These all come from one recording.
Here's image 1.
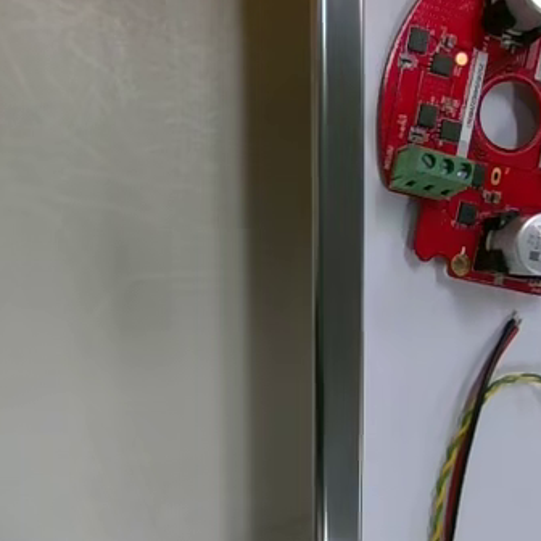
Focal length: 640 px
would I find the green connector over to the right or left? Right
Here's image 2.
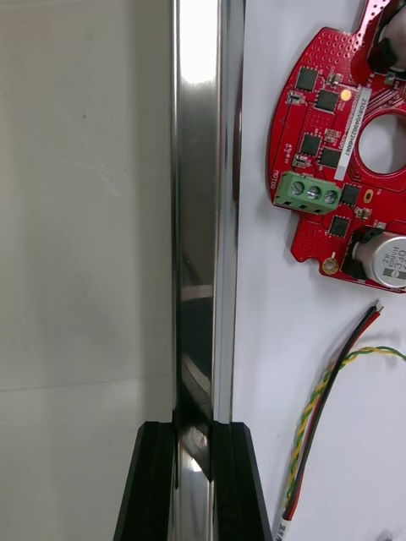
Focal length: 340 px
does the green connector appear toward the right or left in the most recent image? Right
